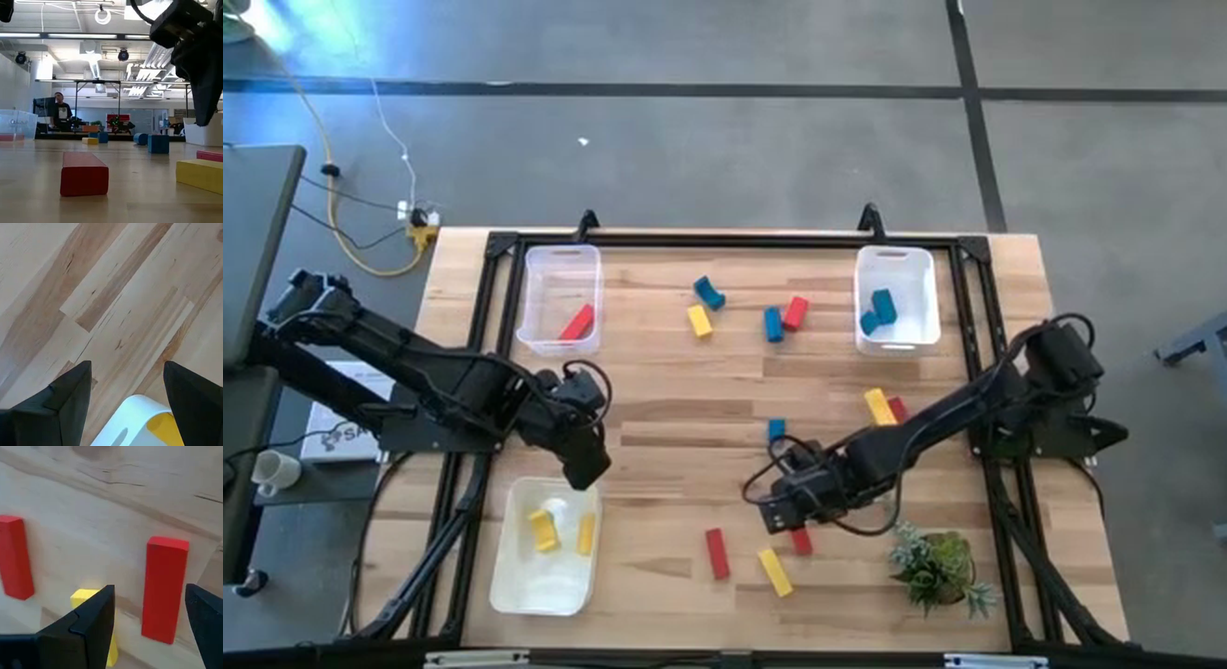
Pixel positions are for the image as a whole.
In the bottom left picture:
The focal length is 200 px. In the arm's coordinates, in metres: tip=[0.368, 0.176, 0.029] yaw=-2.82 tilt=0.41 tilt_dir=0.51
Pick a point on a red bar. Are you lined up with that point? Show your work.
Red bar: pixel (163, 590)
Where the gripper would land: (164, 572)
Gap right in the image ≈ 0.001 m
Gap up in the image ≈ -0.014 m
Image right, in the arm's axes = (cos(yaw), sin(yaw)) = (cos(-2.82), sin(-2.82)) = (-0.949, -0.316)
Image up, in the arm's axes = (-sin(yaw), cos(yaw)) = (0.316, -0.949)
Move = gap right * image right + gap up * image up = 0.001 * (-0.949, -0.316) + (-0.014) * (0.316, -0.949) = (-0.005, 0.013) m
Target = tip + move = (0.368, 0.176) + (-0.005, 0.013) = (0.363, 0.189) m
Distance to move = sqrt((-0.005)^2 + 0.013^2) = 0.014 m
Lined up (within 0.02 m)? 0.014 < 0.02, so yes
